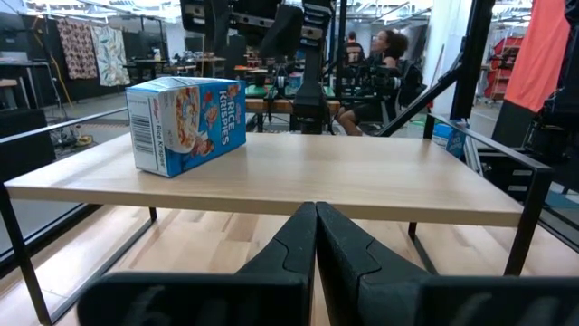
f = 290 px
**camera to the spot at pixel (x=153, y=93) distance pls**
0.242 m.

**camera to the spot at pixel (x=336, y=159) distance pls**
0.311 m.

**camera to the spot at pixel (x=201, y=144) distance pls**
0.292 m.

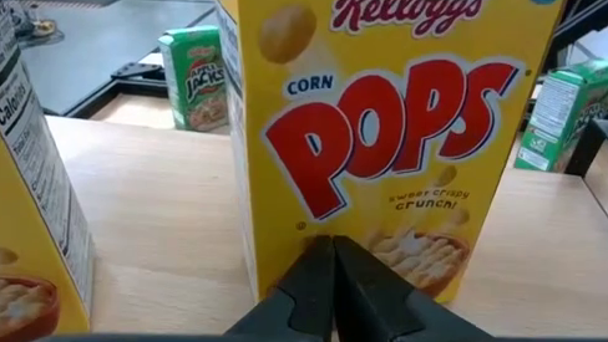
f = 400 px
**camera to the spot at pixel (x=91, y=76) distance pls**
2.746 m.

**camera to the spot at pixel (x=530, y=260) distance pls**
0.166 m.

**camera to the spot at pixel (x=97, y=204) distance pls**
0.187 m.

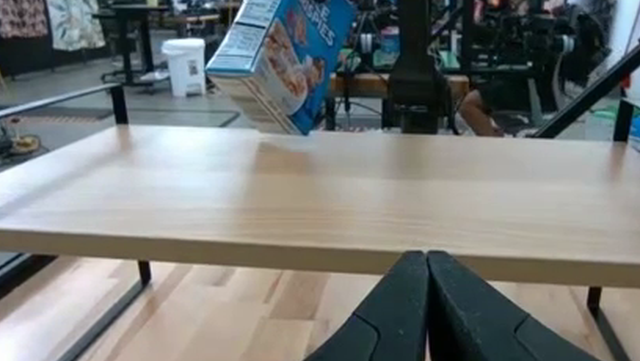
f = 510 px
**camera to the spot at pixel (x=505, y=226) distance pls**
0.234 m.

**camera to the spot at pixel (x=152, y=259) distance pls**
0.242 m.

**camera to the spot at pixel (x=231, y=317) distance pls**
0.434 m.

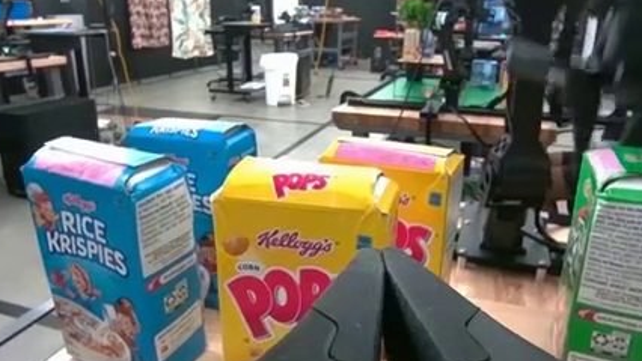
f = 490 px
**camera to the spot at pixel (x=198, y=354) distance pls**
0.289 m.

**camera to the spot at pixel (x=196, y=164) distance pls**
0.304 m.

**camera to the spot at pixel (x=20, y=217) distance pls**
2.867 m.

